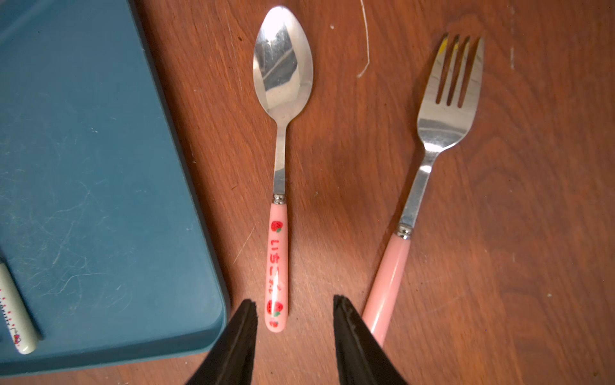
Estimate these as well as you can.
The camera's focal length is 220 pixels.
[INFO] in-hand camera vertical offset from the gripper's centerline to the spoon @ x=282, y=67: up 0.090 metres
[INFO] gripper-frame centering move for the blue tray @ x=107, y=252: left 0.150 metres, down 0.028 metres
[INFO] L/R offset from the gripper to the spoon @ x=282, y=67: left 0.009 metres
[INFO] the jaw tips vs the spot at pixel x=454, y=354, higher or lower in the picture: higher
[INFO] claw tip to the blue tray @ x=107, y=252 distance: 0.166 metres
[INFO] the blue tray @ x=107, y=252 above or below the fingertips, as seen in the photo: above
